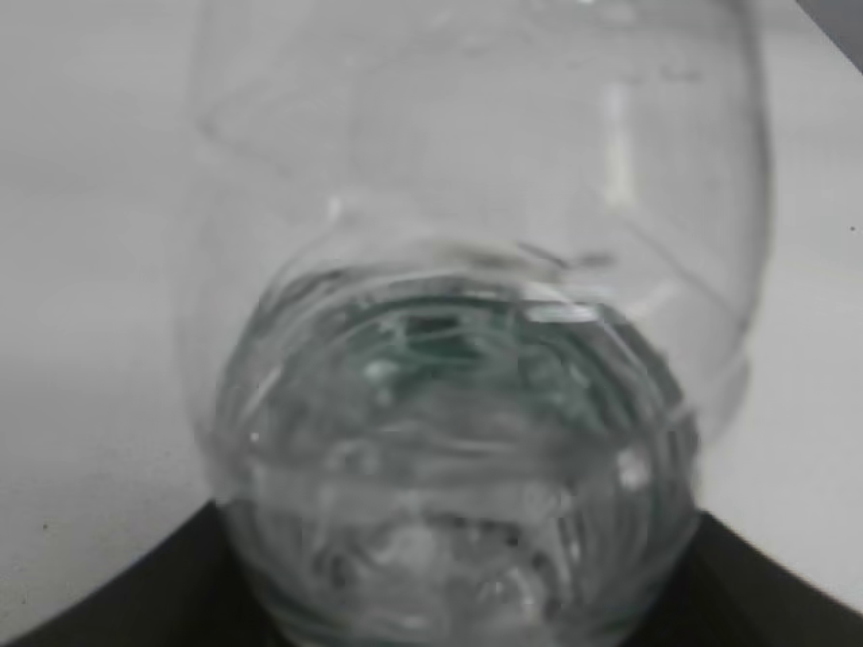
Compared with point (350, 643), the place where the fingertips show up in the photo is higher.
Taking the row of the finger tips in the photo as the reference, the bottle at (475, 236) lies above it.
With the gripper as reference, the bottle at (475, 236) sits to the right.
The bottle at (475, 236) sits 295 mm from the camera.
